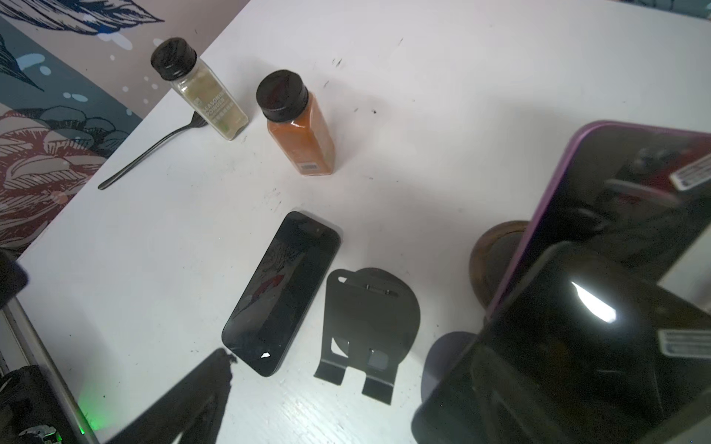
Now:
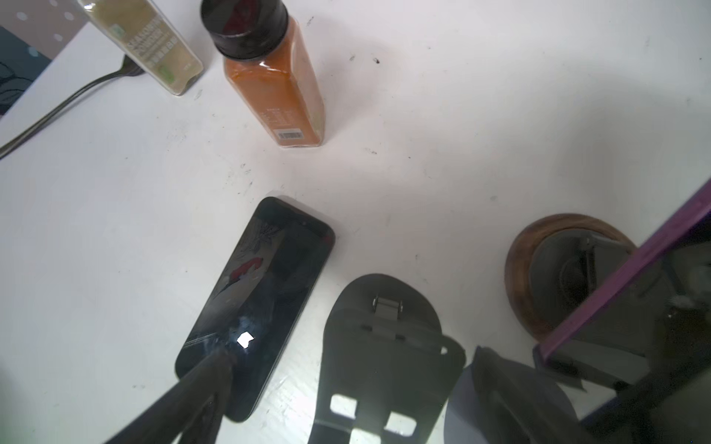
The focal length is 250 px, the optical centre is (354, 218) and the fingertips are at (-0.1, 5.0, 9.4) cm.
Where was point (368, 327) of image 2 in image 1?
[351, 280]
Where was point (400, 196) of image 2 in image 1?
[390, 210]
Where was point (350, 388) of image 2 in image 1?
[344, 331]
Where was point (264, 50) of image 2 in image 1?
[294, 115]
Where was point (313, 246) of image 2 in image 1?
[323, 247]
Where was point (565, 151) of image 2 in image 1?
[515, 174]
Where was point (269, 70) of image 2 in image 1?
[295, 126]
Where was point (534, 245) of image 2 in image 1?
[490, 244]
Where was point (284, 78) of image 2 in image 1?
[305, 131]
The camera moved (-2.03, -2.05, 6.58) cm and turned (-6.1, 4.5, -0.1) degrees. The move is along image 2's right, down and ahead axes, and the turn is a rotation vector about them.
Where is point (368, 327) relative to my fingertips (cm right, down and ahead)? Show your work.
Same point in image 1: (351, 280)
Lens distortion: small
With the camera's turn undone = (351, 280) rotated by (6.1, -4.5, 0.1) degrees = (331, 253)
Parallax in y = 253 - 327 = -74 px
Pixels from centre = 253 - 218 = 35 px
Depth = (focal length * move down - pixels from centre * move ahead) / parallax = (250 * (-2.05) - 35 * 6.58) / (-74) = (-512.5 - 230.3) / (-74) = -742.8 / (-74) = 10.0 cm
Right of the camera: about 0.6 cm
Down from the camera: about 4.1 cm
From the fingertips = (right, down, depth) - fingertips = (0.6, 4.1, 10.0) - (-0.1, 5.0, 9.4) = (0.7, -0.9, 0.6) cm
Would the fingertips close on that exact spot? maybe
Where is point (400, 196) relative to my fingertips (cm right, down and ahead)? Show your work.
Same point in image 1: (390, 210)
Lens distortion: small
With the camera's turn undone = (390, 210) rotated by (6.1, -4.5, 0.1) degrees = (370, 183)
Parallax in x = 370 - 400 = -30 px
Pixels from centre = 370 - 354 = 16 px
Depth = (focal length * move right - pixels from centre * move ahead) / parallax = (250 * (-2.03) - 16 * 6.58) / (-30) = (-507.5 - 105.28) / (-30) = -612.78 / (-30) = 20.4 cm
Right of the camera: about 3.8 cm
Down from the camera: about -1.6 cm
From the fingertips = (right, down, depth) - fingertips = (3.8, -1.6, 20.4) - (-0.1, 5.0, 9.4) = (3.9, -6.6, 11.0) cm
Would the fingertips close on that exact spot? no
